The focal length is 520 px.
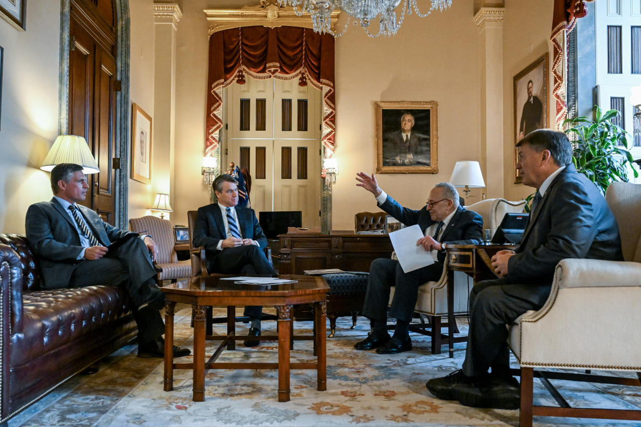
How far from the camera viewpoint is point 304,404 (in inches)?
90.5

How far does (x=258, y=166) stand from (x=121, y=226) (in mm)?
3122

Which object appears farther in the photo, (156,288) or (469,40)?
(469,40)

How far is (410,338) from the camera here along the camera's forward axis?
3.78 metres

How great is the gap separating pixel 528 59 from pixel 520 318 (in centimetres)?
594

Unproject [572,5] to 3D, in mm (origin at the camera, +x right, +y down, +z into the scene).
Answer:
(2636, -2186, 5463)

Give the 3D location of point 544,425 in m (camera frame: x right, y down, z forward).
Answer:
(0.89, 0.84, 2.07)

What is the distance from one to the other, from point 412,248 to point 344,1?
8.41ft

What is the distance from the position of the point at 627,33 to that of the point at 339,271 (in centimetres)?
413

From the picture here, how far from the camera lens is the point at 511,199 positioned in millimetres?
7599

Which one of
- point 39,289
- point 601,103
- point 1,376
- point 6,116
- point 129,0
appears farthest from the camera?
point 129,0

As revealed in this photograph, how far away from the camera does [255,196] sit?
29.1ft

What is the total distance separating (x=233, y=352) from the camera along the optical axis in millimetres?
3379

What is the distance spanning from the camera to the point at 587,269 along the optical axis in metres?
1.99

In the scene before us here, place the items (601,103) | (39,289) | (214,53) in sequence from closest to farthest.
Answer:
(39,289)
(601,103)
(214,53)

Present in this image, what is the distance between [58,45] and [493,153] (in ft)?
19.7

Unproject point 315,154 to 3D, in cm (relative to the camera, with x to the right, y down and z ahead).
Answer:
(-8, -102, 892)

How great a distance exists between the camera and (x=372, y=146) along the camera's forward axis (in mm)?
8196

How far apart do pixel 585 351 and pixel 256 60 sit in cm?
694

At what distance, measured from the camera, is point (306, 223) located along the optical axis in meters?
8.87

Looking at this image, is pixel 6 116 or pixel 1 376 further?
pixel 6 116

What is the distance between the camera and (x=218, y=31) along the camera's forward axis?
317 inches

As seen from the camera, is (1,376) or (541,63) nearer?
(1,376)
